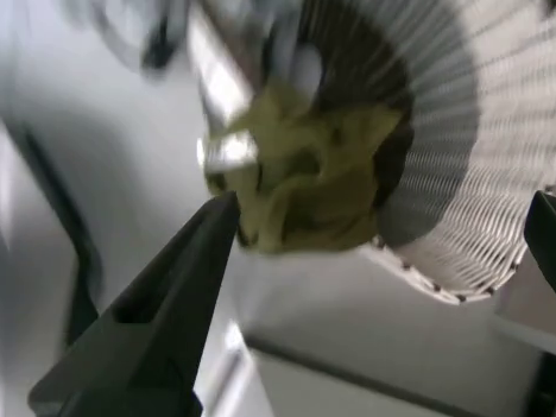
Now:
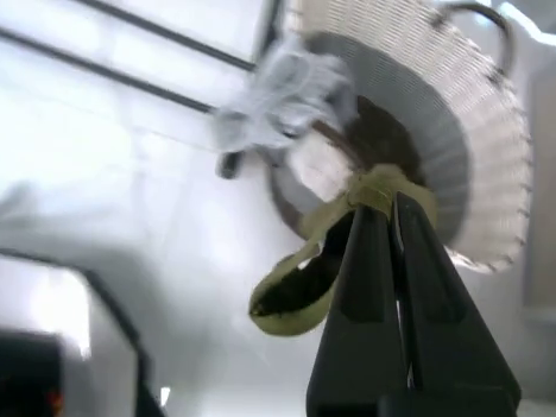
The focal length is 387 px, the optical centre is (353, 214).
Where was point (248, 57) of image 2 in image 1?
out of view
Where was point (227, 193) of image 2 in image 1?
[145, 95]
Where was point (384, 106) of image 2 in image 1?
[380, 21]
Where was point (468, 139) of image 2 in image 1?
[482, 93]
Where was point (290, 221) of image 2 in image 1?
hidden
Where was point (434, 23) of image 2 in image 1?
out of view
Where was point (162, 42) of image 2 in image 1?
out of view
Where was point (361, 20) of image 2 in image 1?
out of view
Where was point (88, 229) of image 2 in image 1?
out of view
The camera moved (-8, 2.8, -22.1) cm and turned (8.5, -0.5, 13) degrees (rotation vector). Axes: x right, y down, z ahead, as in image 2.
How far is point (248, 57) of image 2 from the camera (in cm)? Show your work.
Same point in image 1: out of view, so can't triangulate
Depth ≈ 95.2 cm
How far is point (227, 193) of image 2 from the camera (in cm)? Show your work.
Same point in image 1: (145, 95)
Lens distortion: small
Corrected for the turn = (145, 95) rotated by (-8.5, 0.5, -13) degrees = (140, 203)
Shift in x = 140 - 227 = -87 px
Pixels from centre = 140 - 353 = -213 px
Depth = (focal length · move right - pixels from centre · move ahead) / shift = (387 · (-8) - (-213) · (-22.1)) / (-87) = (-3096 - 4707.3) / (-87) = -7803.3 / (-87) = 89.7 cm
